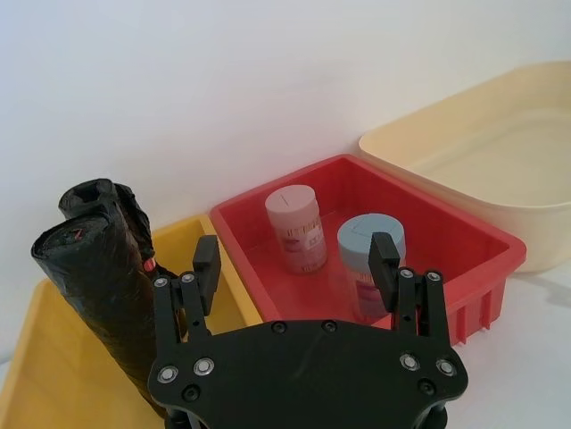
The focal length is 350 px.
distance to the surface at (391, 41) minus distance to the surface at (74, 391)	13.9 cm
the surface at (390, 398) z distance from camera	10.5 cm
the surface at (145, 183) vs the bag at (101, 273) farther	the surface at (145, 183)
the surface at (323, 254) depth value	37.1 cm
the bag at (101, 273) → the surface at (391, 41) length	42.8 cm
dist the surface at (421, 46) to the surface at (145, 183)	39.5 cm
